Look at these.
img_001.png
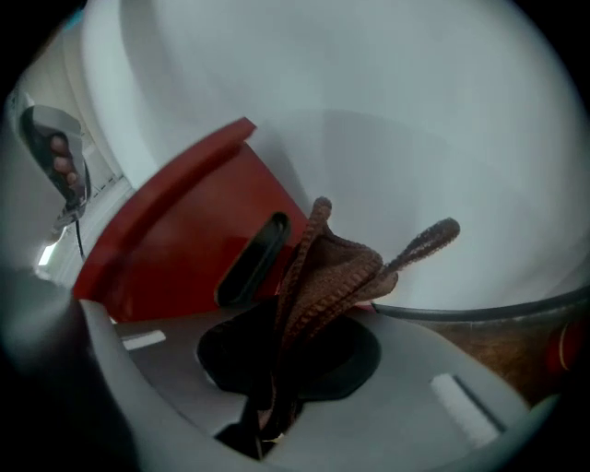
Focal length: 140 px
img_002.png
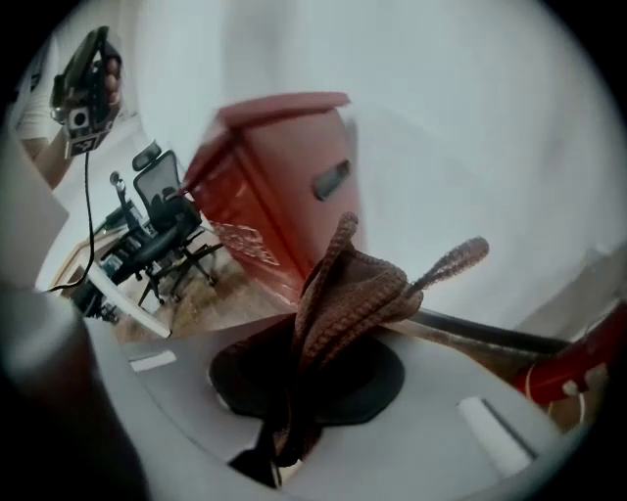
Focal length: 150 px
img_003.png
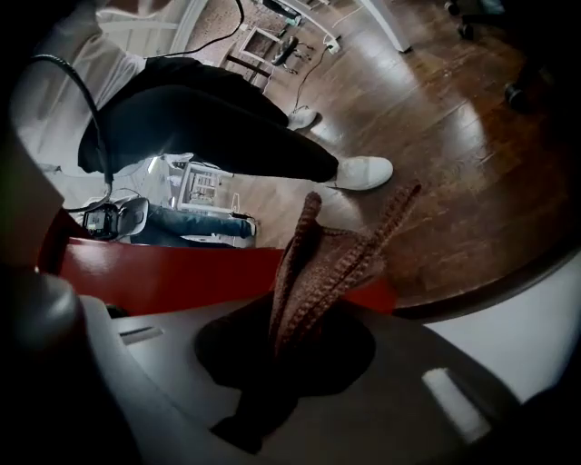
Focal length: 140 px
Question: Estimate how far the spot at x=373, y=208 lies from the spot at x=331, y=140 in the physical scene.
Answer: The distance from the spot at x=331, y=140 to the spot at x=373, y=208 is 32.9 cm.

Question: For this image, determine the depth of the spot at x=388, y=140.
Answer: The spot at x=388, y=140 appears at a camera distance of 32.0 cm.

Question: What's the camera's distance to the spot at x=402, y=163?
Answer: The photo places the spot at x=402, y=163 at a depth of 29.7 cm.

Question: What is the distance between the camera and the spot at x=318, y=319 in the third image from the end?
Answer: In camera coordinates, the spot at x=318, y=319 in the third image from the end has a depth of 6.7 cm.

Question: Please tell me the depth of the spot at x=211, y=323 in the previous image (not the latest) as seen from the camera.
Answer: The depth of the spot at x=211, y=323 in the previous image (not the latest) is 60.5 cm.

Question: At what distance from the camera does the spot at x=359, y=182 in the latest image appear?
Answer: In camera coordinates, the spot at x=359, y=182 in the latest image has a depth of 38.6 cm.

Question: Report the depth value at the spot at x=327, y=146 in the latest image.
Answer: The distance from the camera to the spot at x=327, y=146 in the latest image is 50.1 cm.

